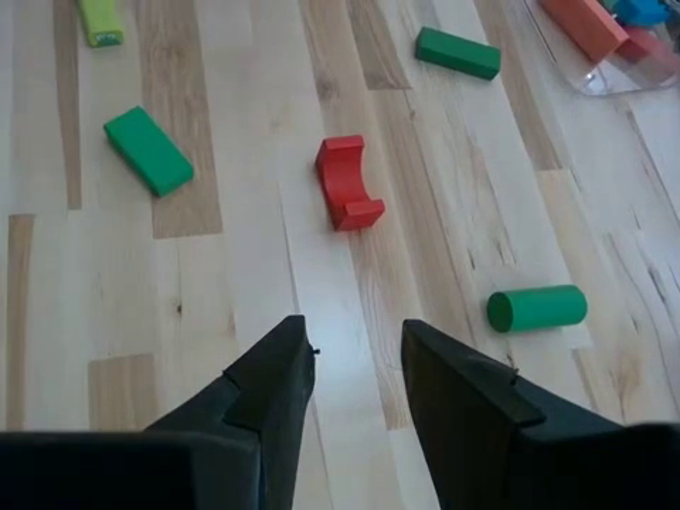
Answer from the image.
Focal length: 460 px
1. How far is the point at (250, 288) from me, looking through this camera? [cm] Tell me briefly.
From the viewpoint of this photo, the point at (250, 288) is 30.3 cm away.
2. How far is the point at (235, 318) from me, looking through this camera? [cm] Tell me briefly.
From the viewpoint of this photo, the point at (235, 318) is 29.4 cm away.
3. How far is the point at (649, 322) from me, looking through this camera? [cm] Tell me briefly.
From the viewpoint of this photo, the point at (649, 322) is 37.5 cm away.
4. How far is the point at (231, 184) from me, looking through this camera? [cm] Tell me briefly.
From the viewpoint of this photo, the point at (231, 184) is 32.4 cm away.
